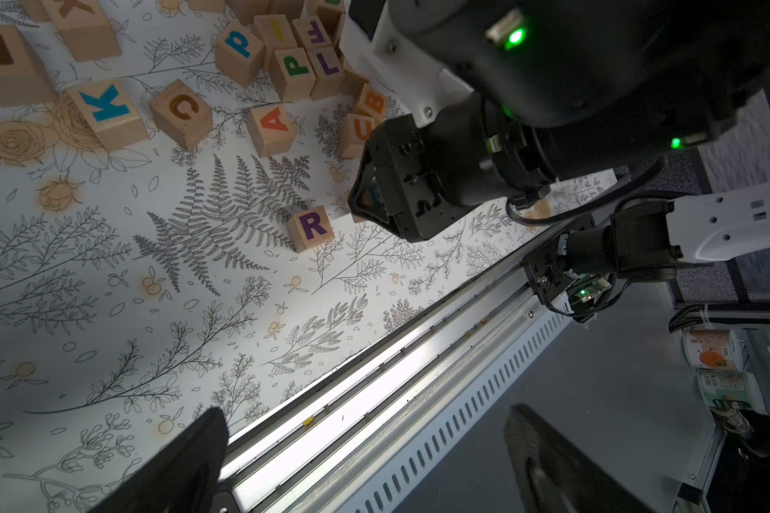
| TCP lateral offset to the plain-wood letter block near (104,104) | 17.4 cm to the left |
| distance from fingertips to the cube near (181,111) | 23.3 cm |
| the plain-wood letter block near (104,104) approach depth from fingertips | 15.3 cm |
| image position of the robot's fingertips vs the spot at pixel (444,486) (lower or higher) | higher |
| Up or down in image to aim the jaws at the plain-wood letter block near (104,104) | up |
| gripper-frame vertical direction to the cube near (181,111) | up |
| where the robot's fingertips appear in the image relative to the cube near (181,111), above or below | below |
